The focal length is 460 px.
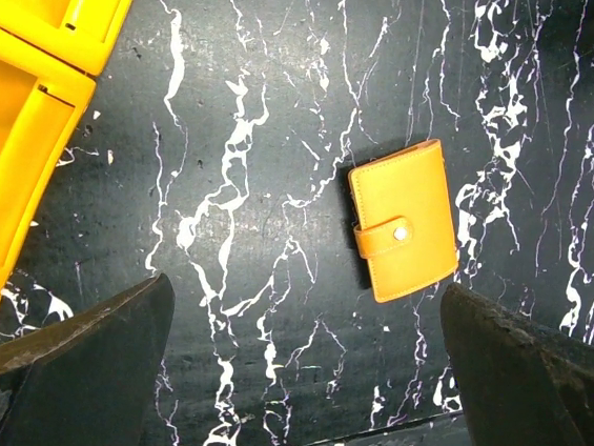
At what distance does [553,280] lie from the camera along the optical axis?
42.0cm

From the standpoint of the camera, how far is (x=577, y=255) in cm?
42.4

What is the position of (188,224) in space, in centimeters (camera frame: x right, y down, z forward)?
(-6.8, 0.1, 29.0)

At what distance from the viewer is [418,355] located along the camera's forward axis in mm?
386

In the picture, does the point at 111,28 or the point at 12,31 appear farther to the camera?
the point at 111,28

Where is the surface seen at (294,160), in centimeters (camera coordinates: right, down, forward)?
(-0.1, -4.1, 30.3)

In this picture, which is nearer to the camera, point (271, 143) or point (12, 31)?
point (12, 31)

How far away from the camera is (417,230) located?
0.328 m

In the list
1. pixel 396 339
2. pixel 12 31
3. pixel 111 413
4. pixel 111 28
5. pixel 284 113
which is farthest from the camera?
pixel 396 339

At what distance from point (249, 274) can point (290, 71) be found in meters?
0.136

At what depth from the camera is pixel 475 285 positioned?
1.271 feet

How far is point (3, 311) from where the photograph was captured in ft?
0.873

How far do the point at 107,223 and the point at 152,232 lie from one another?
26mm

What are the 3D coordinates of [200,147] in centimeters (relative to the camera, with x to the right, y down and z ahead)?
(-5.9, -4.6, 28.1)

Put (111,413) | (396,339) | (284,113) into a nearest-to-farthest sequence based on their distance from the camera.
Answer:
(111,413)
(284,113)
(396,339)

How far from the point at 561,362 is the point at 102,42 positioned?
0.741 feet

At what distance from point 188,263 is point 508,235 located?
26.9 cm

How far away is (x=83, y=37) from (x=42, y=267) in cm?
13.5

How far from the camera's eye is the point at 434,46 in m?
0.318

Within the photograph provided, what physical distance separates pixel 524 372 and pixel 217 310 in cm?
24.7

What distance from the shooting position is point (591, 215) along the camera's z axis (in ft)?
1.365

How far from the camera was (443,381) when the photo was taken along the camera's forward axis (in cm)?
40.4

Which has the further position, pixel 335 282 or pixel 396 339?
pixel 396 339
